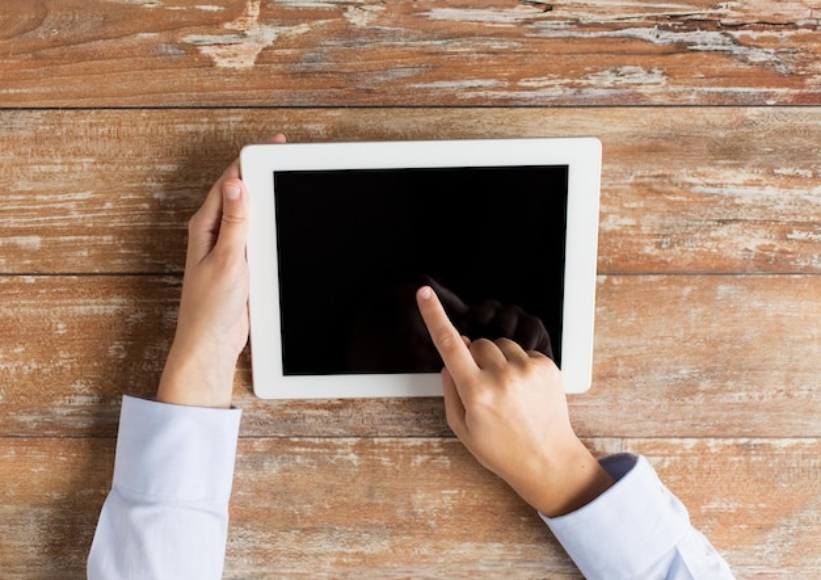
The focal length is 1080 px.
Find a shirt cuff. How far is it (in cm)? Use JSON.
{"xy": [176, 452], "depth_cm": 75.0}
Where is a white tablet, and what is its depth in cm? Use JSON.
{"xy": [413, 240], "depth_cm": 74.5}
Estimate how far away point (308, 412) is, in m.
0.80
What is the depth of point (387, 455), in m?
0.80
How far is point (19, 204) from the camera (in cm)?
77.7
